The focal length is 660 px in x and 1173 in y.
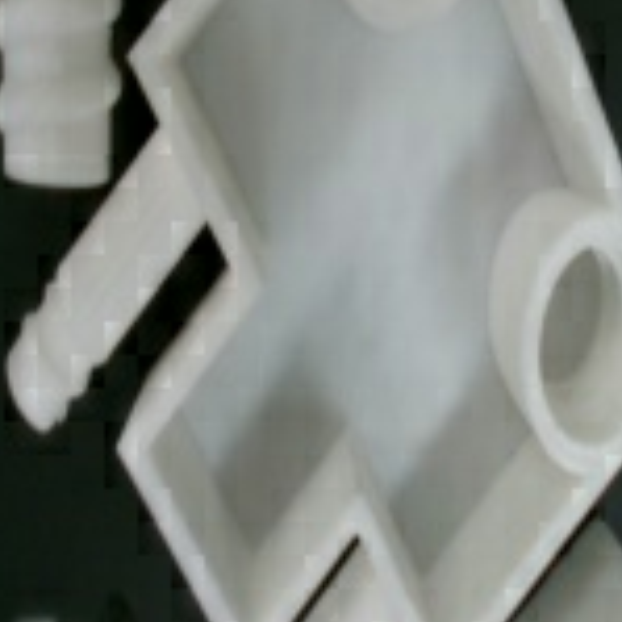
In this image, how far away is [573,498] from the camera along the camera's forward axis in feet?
0.47

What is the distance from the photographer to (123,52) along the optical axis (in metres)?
0.16

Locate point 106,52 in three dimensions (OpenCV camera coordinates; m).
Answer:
(-0.041, -0.030, 0.140)

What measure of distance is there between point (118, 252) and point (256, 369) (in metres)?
0.04

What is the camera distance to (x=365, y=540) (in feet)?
0.47

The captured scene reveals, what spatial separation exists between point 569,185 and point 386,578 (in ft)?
0.23

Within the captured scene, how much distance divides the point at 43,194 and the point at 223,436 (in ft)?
0.17

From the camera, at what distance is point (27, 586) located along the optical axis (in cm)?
17.0

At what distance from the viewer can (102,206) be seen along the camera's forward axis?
160mm

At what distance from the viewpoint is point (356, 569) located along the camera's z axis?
0.507 ft

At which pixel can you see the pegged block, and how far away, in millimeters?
(48, 64), 133 millimeters

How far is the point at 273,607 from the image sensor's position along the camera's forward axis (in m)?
0.14

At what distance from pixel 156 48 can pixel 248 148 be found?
0.03m

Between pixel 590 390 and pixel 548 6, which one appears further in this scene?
pixel 590 390

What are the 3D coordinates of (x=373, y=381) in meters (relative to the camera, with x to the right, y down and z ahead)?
(0.016, 0.010, 0.165)

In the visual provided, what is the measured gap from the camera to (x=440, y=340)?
164 millimetres

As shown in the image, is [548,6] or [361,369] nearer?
[548,6]
